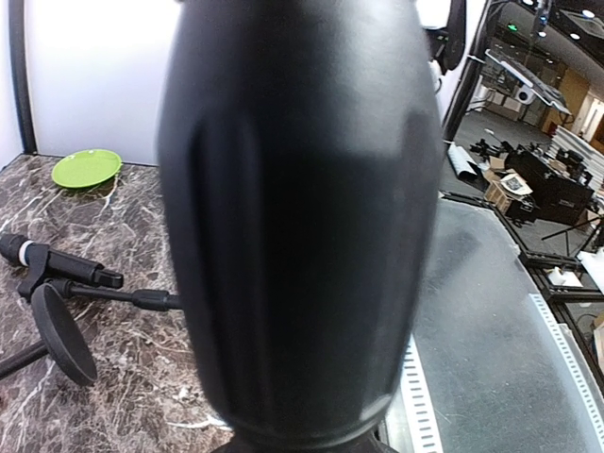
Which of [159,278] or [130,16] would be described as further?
[130,16]

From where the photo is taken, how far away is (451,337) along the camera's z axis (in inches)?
16.81

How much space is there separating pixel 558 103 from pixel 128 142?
3.112ft

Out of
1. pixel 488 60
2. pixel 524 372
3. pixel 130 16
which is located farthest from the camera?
pixel 488 60

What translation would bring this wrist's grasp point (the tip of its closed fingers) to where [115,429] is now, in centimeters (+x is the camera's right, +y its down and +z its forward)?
(-18.3, 15.1, 15.7)

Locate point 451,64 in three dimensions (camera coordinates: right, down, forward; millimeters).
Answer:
(230, -239, 394)

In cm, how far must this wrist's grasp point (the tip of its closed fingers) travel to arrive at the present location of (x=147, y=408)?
27.8

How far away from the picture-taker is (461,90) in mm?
594

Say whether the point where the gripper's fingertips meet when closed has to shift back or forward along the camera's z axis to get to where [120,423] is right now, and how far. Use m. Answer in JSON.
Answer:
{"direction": "forward", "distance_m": 0.164}

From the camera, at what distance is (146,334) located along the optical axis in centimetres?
34.7

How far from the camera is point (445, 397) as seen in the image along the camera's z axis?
13.63 inches

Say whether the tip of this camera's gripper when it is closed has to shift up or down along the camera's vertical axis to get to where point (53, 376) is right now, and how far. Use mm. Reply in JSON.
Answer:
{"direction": "down", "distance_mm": 113}

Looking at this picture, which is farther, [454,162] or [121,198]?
[454,162]

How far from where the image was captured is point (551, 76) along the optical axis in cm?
402.8

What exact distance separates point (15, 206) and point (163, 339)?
1.365 feet

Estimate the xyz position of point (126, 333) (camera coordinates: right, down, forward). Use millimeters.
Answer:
(-201, 127, 341)

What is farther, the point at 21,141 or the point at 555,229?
the point at 555,229

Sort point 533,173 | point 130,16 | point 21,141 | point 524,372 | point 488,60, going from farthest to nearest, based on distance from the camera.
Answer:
1. point 533,173
2. point 21,141
3. point 488,60
4. point 130,16
5. point 524,372

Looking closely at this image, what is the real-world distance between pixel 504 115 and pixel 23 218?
659.9 centimetres

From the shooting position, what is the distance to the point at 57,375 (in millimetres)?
270

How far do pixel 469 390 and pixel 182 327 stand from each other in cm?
38.9

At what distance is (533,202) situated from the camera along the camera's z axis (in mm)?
2613

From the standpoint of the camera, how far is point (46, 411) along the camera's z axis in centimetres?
23.4

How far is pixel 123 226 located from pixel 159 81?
1.063 feet

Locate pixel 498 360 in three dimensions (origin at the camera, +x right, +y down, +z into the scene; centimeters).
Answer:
(31.7, 20.4, 40.3)

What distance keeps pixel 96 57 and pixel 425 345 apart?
2.677 feet

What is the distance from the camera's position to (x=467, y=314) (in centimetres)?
47.0
